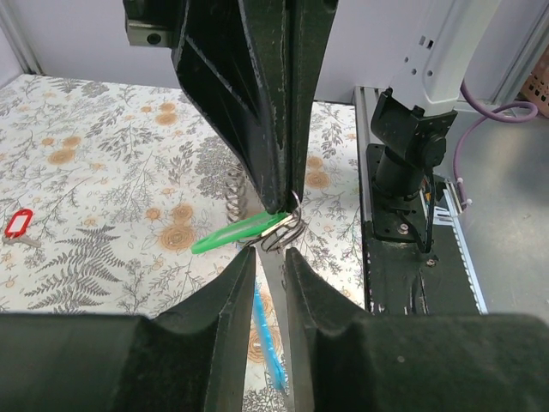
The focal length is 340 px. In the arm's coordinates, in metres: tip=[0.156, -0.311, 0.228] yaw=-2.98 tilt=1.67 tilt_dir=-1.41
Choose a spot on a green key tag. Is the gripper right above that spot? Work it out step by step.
Green key tag: pixel (233, 234)
Spot straight below the gripper: (267, 252)
Error right in the image: about -0.014 m
Error up in the image: about -0.001 m
Image right, in the arm's axes = (cos(yaw), sin(yaw)) = (cos(-2.98), sin(-2.98)) = (-0.987, -0.161)
Image up, in the arm's axes = (-sin(yaw), cos(yaw)) = (0.161, -0.987)
Move = error right * image right + error up * image up = -0.014 * (-0.987, -0.161) + (-0.001) * (0.161, -0.987) = (0.014, 0.003) m
Target = tip + move = (0.156, -0.311) + (0.014, 0.003) = (0.170, -0.308) m
Distance to move = sqrt(0.014^2 + 0.003^2) = 0.014 m
Lined up (within 0.02 m)? 0.014 < 0.02, so yes
